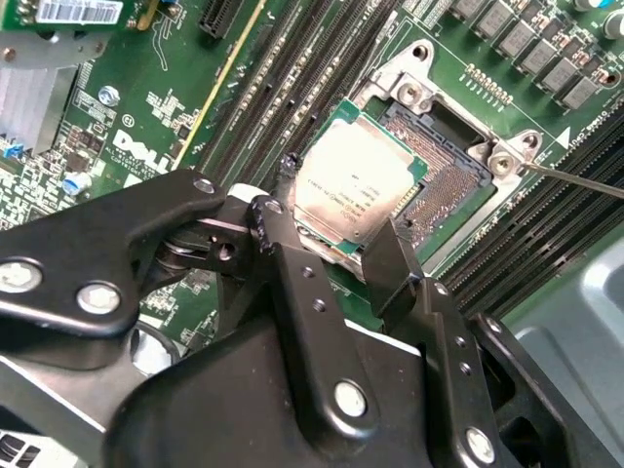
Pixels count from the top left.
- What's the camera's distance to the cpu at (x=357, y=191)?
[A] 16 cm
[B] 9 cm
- A
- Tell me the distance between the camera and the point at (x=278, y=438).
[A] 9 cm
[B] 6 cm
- B
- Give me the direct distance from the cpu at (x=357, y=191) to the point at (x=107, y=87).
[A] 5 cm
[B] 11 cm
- B
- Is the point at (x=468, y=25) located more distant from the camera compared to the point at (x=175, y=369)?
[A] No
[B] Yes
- B
